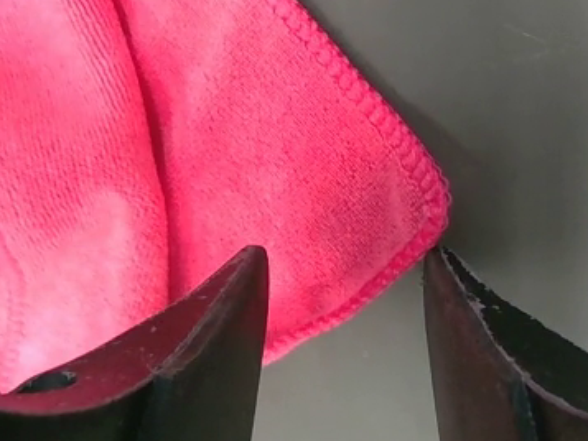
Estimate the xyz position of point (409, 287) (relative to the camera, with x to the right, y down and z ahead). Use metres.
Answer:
(0.028, 0.016, 0.156)

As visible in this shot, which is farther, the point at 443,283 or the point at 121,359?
the point at 443,283

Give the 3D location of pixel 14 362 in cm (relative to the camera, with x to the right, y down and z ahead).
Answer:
(-8.6, 4.4, 21.2)

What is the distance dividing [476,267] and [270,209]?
53 millimetres

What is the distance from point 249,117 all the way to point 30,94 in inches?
2.34

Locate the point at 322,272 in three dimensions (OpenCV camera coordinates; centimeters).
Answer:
(0.7, 1.3, 16.2)

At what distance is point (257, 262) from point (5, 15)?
10.0 centimetres

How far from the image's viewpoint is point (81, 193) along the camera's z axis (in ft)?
0.574

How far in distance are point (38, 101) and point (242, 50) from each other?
5.7 centimetres

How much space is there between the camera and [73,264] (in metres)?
0.186

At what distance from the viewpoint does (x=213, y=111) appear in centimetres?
16.4

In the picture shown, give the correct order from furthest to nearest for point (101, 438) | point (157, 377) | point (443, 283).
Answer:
point (443, 283) → point (157, 377) → point (101, 438)

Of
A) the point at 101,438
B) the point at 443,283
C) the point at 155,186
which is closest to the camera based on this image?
the point at 101,438

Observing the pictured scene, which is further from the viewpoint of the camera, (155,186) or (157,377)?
(155,186)

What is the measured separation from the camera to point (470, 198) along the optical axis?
5.62 inches

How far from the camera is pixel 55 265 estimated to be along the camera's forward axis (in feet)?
0.618

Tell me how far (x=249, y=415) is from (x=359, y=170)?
0.194 ft

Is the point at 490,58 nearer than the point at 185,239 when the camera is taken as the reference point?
Yes

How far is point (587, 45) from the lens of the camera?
0.401ft

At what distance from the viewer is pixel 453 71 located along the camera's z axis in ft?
0.448

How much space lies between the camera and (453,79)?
137mm

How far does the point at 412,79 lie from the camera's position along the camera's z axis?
0.464 feet

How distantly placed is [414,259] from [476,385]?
0.207 feet
